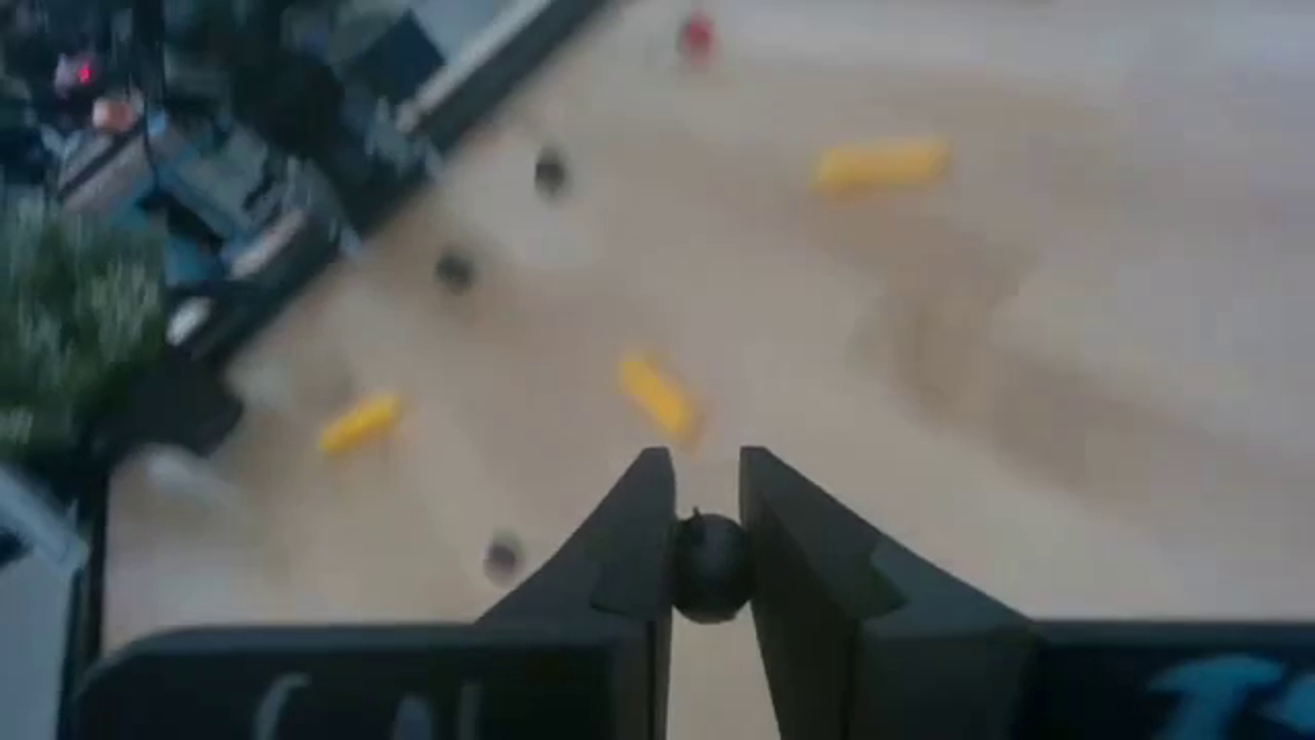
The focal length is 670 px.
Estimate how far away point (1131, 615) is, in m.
0.20
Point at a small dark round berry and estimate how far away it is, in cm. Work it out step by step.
Pixel: (707, 564)
Opposite edges: (712, 514), (712, 623)
Size in the image = 623 - 514 = 109 px
True size ≈ 1.5 cm
Depth = focal length × true size / size in the image = 670 × 1.5 / 109 = 9.2 cm
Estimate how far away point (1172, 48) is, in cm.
31.8
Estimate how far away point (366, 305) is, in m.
0.57
